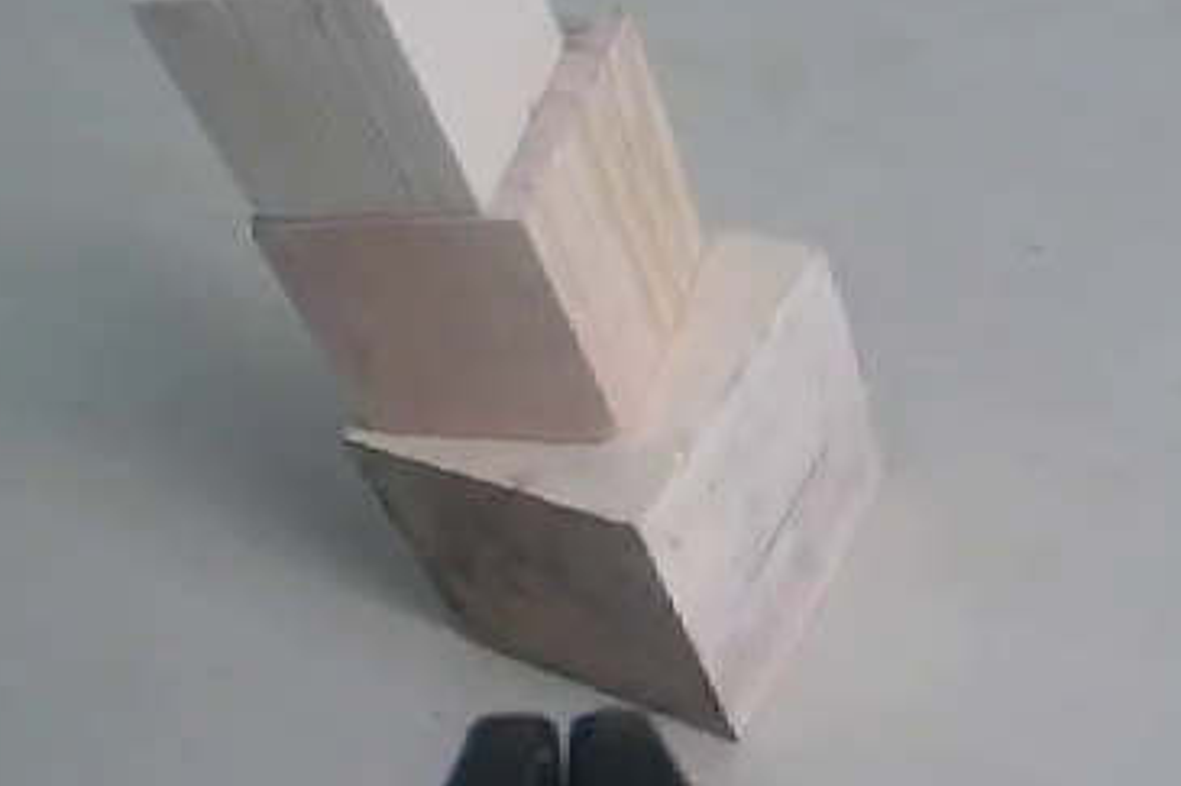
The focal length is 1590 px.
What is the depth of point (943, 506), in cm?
37.5
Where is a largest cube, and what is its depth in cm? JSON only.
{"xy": [655, 564], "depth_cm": 30.5}
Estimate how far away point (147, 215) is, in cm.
58.4
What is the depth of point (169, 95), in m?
0.643
